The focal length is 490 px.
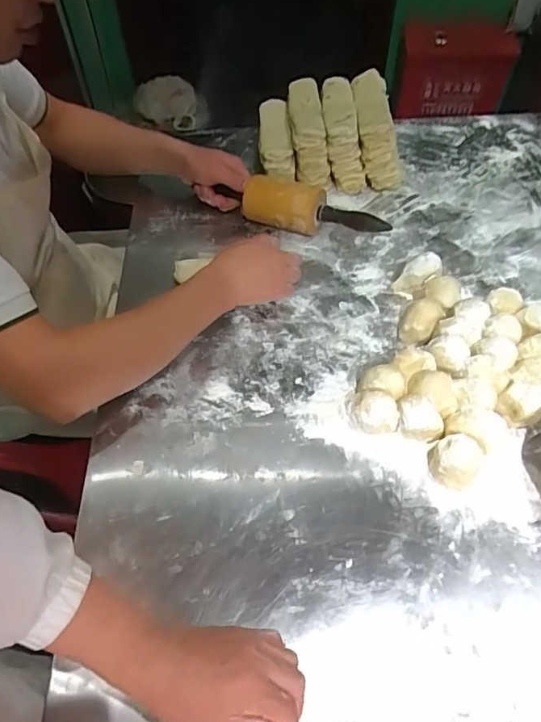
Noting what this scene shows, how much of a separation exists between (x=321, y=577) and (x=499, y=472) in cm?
23.9

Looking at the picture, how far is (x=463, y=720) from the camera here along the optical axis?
434mm

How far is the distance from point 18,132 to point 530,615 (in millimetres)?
840

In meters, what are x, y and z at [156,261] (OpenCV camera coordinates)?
(-0.194, -0.167, 0.840)

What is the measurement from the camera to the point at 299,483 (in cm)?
56.5

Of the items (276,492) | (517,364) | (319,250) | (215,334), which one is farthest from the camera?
(319,250)

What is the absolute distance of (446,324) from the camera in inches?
25.35

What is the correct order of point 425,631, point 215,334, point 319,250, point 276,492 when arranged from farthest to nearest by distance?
1. point 319,250
2. point 215,334
3. point 276,492
4. point 425,631

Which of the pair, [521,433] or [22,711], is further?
[521,433]

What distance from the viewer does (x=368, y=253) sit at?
2.576 feet

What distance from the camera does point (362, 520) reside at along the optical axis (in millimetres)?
537

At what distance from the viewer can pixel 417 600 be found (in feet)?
1.62

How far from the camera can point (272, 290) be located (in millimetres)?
685

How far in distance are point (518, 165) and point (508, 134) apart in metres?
0.09

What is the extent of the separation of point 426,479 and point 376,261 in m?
0.36

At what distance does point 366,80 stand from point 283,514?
2.520 ft

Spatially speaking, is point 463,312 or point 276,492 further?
point 463,312

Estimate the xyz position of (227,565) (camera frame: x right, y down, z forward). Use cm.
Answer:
(-4.6, 22.0, 51.2)

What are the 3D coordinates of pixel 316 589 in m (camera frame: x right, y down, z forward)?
(0.048, 0.239, 0.497)

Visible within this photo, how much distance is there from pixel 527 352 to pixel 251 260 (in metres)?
0.37

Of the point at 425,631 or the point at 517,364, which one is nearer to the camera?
the point at 425,631

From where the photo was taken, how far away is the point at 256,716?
346 mm

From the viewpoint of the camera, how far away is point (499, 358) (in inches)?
23.59
